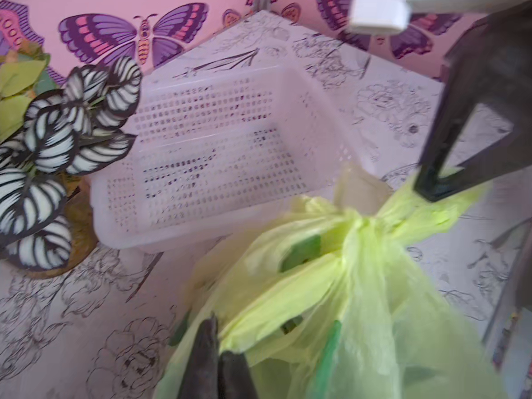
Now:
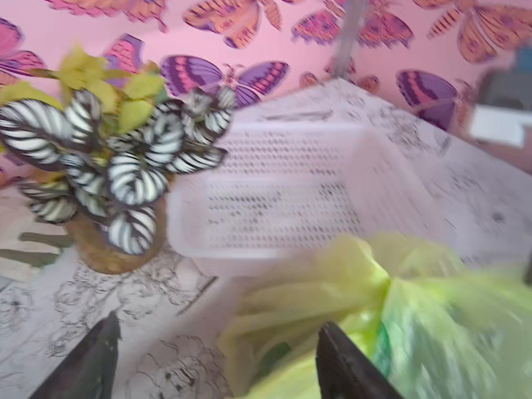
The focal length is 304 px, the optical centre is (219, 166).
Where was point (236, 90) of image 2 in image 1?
[154, 44]
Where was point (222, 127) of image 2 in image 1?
[131, 102]
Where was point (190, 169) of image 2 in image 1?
[93, 167]
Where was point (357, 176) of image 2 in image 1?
[287, 117]
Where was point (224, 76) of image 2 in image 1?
[137, 30]
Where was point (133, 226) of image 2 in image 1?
[46, 239]
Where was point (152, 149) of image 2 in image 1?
[40, 155]
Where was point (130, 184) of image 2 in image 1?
[16, 207]
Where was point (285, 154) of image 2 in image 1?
[214, 109]
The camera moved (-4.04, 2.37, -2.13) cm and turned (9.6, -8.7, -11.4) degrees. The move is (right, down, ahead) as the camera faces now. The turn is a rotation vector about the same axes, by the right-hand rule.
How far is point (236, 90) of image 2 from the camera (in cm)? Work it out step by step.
Same point in image 1: (154, 44)
Lens distortion: small, but non-square pixels can throw off triangulation
Depth: about 79.6 cm
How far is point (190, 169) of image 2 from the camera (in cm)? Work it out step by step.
Same point in image 1: (93, 167)
Lens distortion: small
With the camera's turn undone = (93, 167) rotated by (-9.6, 8.7, 11.4) degrees = (141, 197)
Disparity in x = 141 - 190 = -49 px
Pixels from centre = 141 - 219 = -78 px
Depth = (focal length * move right - pixels from centre * move ahead) / disparity = (304 * (-4.04) - (-78) * (-2.13)) / (-49) = (-1228.16 - 166.14) / (-49) = -1394.3 / (-49) = 28.5 cm
